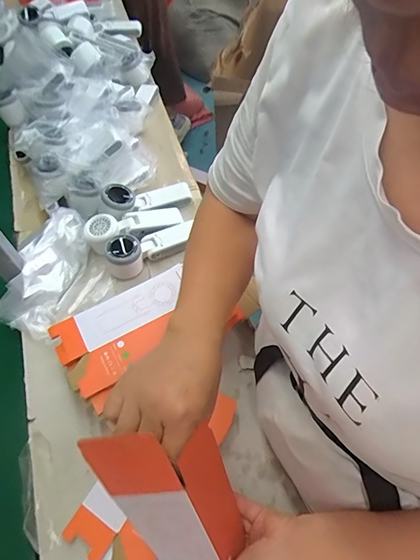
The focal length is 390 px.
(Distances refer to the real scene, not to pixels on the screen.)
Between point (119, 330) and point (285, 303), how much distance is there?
1.080ft

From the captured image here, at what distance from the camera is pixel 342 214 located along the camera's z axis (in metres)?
0.23

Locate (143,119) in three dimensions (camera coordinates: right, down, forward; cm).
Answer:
(-13.8, -33.2, 81.6)

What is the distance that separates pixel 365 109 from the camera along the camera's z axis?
0.703ft

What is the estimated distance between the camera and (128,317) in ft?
1.80

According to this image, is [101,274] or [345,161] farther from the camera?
[101,274]

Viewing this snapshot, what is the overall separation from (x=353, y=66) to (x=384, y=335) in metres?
0.15

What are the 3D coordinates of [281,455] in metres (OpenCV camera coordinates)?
(0.091, 0.223, 0.502)

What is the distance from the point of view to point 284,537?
13.70 inches

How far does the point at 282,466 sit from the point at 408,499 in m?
0.20

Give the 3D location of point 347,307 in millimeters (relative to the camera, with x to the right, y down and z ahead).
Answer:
(82, 17, 234)

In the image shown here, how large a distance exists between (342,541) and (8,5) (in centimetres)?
132.9

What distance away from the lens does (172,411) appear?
29.5 centimetres

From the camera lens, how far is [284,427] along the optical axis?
38.3 centimetres

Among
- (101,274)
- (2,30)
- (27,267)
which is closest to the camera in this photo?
(27,267)

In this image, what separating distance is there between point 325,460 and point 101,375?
29.3cm

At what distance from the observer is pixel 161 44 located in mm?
1527

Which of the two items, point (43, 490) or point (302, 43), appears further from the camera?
point (43, 490)

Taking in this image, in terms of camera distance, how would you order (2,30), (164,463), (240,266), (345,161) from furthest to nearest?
1. (2,30)
2. (240,266)
3. (164,463)
4. (345,161)

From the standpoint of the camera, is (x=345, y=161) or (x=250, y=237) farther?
(x=250, y=237)

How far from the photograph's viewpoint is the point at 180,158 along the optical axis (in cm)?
80.9

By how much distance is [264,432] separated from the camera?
1.715 ft

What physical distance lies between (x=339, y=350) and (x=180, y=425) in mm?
134
